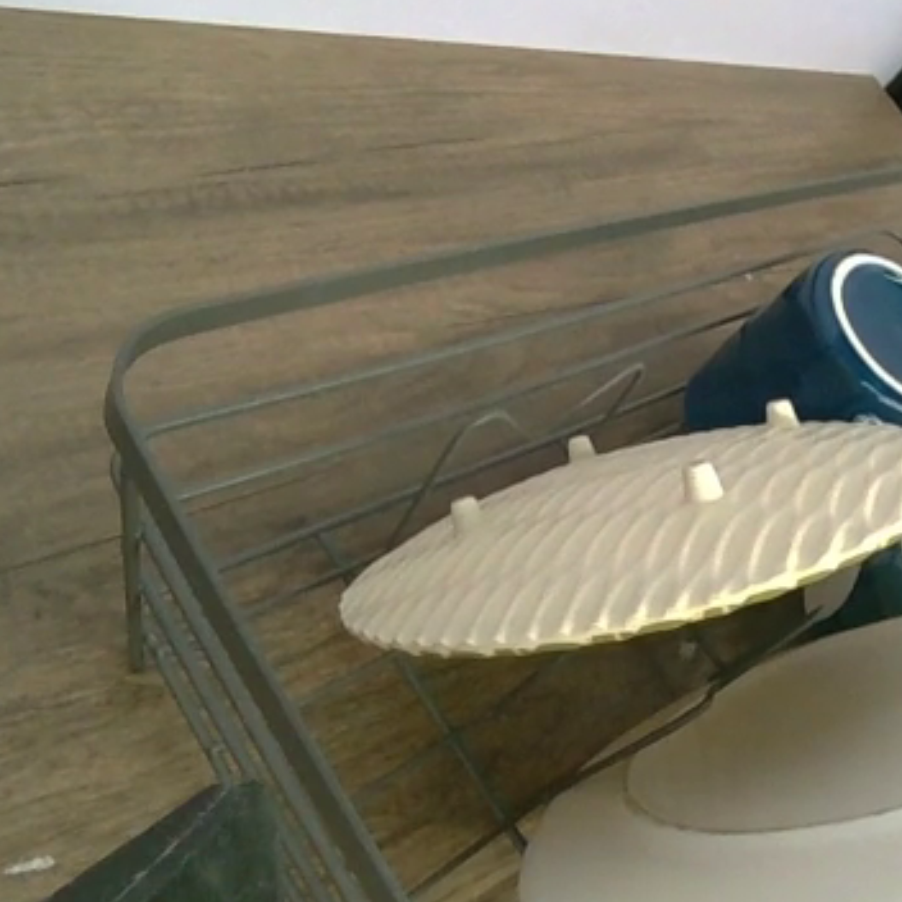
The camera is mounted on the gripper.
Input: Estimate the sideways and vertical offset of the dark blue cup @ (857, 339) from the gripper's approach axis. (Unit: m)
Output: Right: 0.093 metres; down: 0.036 metres
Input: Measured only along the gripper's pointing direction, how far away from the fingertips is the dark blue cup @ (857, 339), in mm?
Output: 276 millimetres
